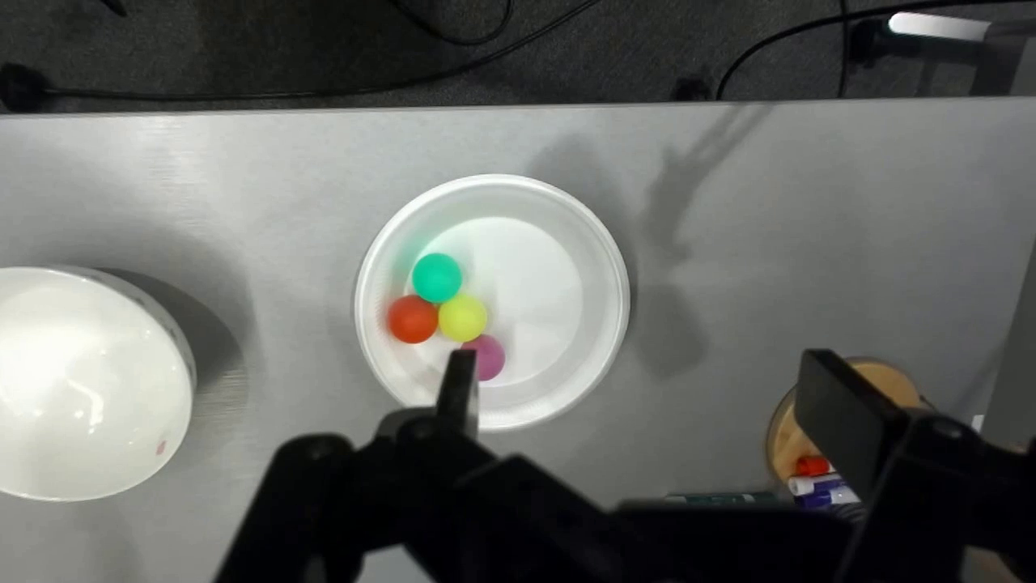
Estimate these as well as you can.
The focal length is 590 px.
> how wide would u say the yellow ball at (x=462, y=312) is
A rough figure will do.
My estimate is 4 cm.
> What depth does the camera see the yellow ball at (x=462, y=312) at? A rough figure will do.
The camera is 47 cm from the yellow ball at (x=462, y=312).
